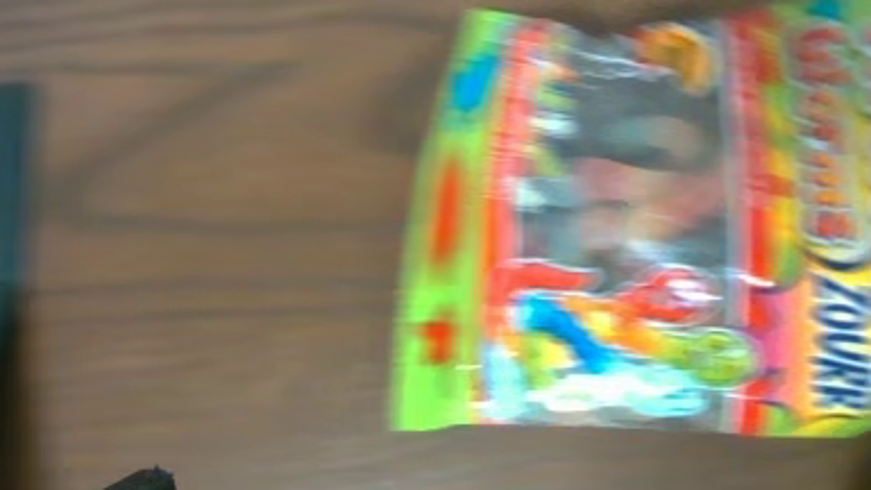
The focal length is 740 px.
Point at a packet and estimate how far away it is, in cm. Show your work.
Location: (706, 180)
Edge pixels: (703, 429), (709, 21)
Span in pixels = √((709 - 703)² + (429 - 21)²) = 408 px
Real span ≈ 12.5 cm
Depth = focal length · real span / span in pixels = 740 · 12.5 / 408 = 22.7 cm
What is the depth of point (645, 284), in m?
0.214
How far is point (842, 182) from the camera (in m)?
0.209
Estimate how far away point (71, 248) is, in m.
0.273
